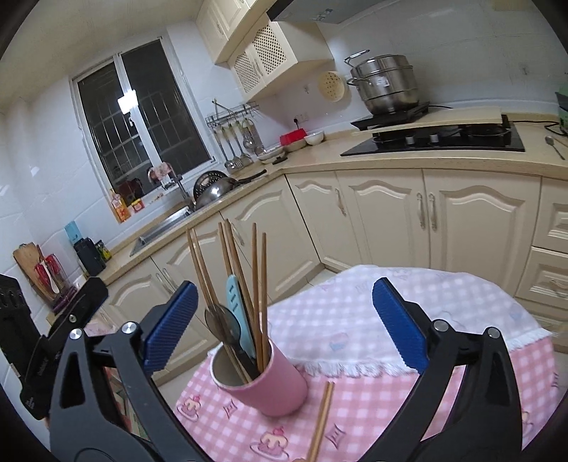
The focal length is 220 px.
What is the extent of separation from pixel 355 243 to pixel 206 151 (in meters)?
1.287

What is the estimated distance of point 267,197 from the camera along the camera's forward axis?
1203mm

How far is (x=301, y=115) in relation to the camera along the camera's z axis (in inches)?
64.80

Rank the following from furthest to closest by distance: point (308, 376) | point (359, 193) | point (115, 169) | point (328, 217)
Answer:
point (115, 169) > point (328, 217) > point (359, 193) > point (308, 376)

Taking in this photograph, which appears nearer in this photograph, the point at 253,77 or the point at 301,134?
the point at 253,77

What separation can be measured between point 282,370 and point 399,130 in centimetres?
85.9

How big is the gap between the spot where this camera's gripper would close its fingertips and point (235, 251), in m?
0.121

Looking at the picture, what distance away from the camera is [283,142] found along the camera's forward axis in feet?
5.557

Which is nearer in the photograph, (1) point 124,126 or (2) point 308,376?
(2) point 308,376

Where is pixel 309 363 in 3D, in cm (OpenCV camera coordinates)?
(3.3, 20.3, 25.9)

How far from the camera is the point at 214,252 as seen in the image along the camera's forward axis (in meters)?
1.078

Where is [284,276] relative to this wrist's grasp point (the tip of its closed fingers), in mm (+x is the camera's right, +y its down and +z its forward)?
(-12, 324, 1213)

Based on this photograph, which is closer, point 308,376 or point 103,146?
point 308,376

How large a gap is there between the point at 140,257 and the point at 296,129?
1.538 metres

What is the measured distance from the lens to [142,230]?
1.323 metres

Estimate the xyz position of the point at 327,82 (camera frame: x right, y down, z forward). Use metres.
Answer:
(0.273, -0.894, 1.224)

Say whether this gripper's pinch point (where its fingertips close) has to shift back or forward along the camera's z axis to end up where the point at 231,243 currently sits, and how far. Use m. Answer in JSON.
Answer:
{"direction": "forward", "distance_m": 0.108}

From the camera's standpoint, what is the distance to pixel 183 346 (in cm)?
103.5

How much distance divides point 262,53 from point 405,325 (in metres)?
1.530

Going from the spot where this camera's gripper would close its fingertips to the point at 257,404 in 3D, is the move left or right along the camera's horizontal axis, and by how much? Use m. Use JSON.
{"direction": "left", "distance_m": 0.033}

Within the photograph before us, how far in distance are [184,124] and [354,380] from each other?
5.894 ft

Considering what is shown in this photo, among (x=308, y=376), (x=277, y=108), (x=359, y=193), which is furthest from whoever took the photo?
(x=277, y=108)

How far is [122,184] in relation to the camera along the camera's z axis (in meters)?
1.285

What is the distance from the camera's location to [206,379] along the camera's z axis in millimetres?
281

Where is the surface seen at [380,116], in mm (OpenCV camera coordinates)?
(381, -416, 761)

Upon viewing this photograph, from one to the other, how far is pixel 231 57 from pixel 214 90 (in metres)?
0.315

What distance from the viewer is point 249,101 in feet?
5.150
